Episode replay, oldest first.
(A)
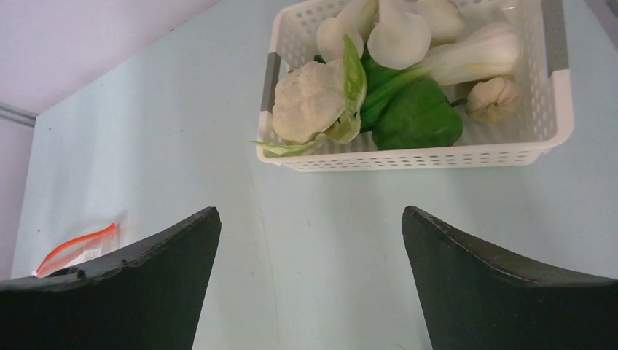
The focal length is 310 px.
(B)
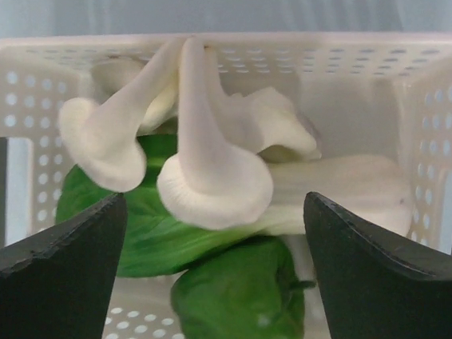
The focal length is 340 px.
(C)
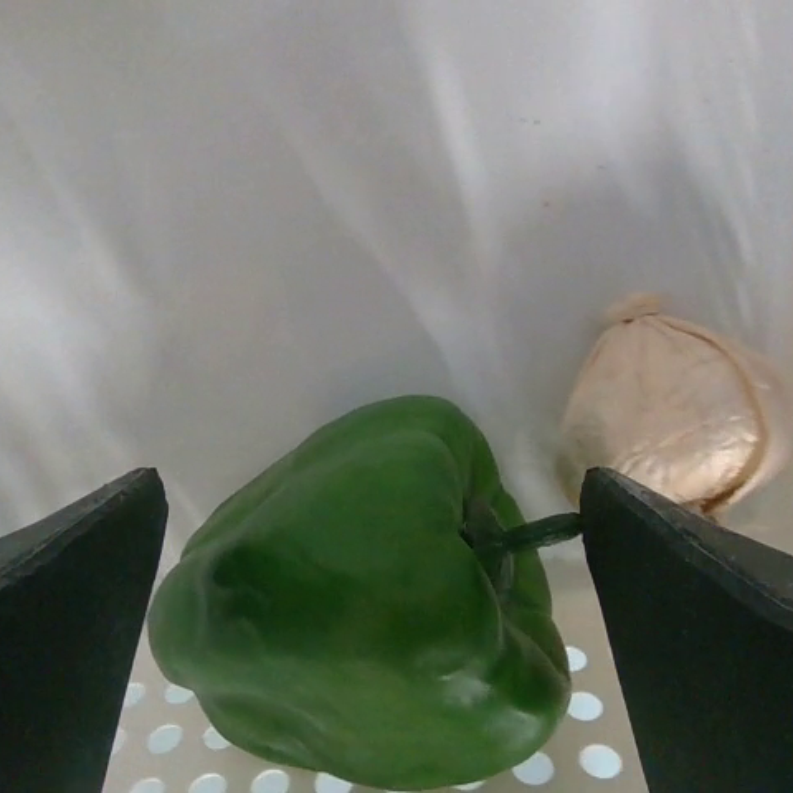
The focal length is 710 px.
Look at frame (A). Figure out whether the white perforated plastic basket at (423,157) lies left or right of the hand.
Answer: Right.
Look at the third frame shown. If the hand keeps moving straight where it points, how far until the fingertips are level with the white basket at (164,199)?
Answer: 61 mm.
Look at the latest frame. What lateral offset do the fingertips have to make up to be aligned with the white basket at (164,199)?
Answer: 49 mm to the left.
